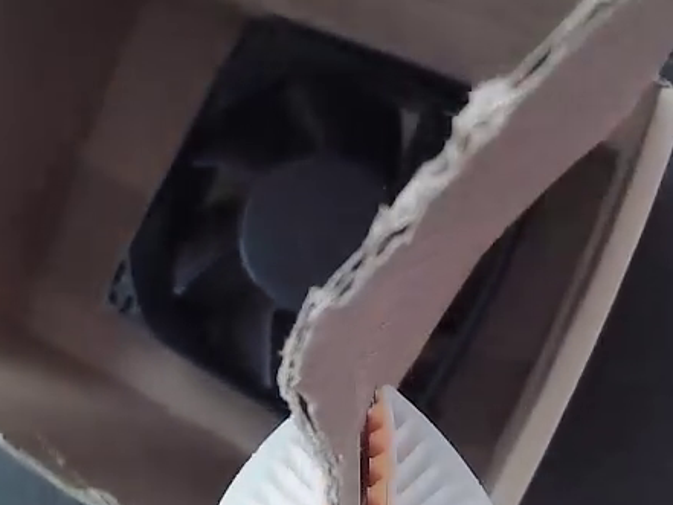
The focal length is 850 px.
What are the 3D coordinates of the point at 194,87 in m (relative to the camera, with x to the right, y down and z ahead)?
(-0.046, -0.053, 0.264)

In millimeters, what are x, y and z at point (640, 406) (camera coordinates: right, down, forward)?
(91, 46, 235)

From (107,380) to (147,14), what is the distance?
0.409 feet

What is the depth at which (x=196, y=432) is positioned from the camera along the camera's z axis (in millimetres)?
264

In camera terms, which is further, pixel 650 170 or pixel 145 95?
pixel 145 95

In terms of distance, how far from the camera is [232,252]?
233mm

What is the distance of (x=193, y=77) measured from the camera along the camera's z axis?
264mm

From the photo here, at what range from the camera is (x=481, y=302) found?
23.5cm

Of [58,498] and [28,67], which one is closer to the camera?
[28,67]

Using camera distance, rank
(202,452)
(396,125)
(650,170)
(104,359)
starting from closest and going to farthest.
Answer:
(650,170), (396,125), (202,452), (104,359)

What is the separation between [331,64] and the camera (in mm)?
220

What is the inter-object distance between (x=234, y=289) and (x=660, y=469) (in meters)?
0.14

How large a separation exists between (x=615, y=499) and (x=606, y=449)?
0.02 metres

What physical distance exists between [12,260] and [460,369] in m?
0.15

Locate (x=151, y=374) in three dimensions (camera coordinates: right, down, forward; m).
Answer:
(-0.062, 0.040, 0.273)

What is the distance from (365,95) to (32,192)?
116mm

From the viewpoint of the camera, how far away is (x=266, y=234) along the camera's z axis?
8.66 inches

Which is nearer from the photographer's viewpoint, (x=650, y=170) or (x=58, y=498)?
(x=650, y=170)

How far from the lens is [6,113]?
0.23 m

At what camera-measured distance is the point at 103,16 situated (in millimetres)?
251

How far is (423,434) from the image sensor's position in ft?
0.44

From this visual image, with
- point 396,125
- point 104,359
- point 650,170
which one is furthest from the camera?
point 104,359
